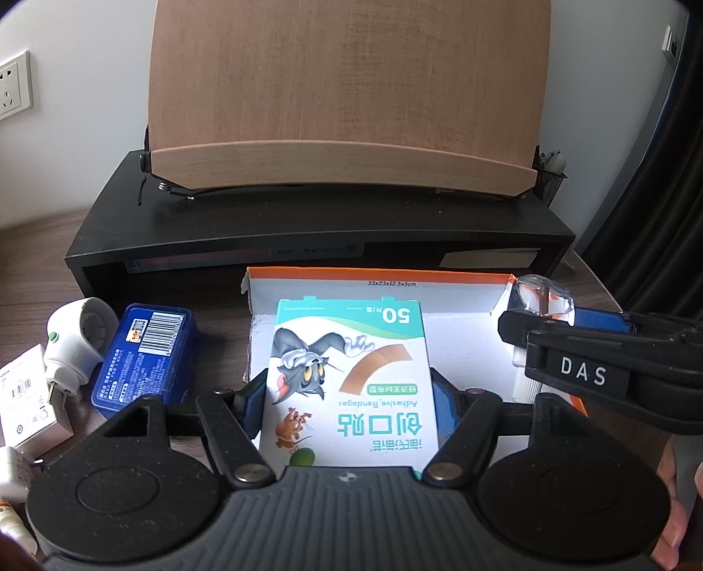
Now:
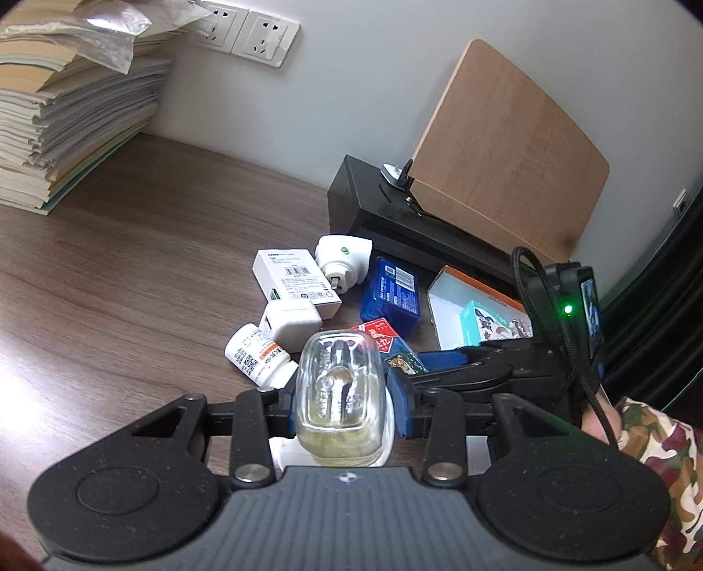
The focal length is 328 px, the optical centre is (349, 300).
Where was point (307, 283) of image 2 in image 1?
[25, 406]
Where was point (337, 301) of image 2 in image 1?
[53, 421]
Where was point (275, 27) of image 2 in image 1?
[8, 72]
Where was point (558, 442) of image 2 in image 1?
on the gripper
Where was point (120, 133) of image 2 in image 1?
out of view
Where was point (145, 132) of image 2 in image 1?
out of view
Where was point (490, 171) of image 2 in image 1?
[295, 65]
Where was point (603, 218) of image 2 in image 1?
[576, 81]
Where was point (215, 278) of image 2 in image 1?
out of view
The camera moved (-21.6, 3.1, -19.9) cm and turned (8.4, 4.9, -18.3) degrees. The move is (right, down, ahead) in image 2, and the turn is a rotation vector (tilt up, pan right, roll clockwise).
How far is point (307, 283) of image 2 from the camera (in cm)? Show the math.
Same point in image 1: (25, 406)
Lens distortion: too large to triangulate
Depth by eye ≈ 30.5 cm
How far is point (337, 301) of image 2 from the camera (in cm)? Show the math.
Same point in image 1: (53, 421)
Lens distortion: too large to triangulate
Depth by eye ≈ 30.8 cm
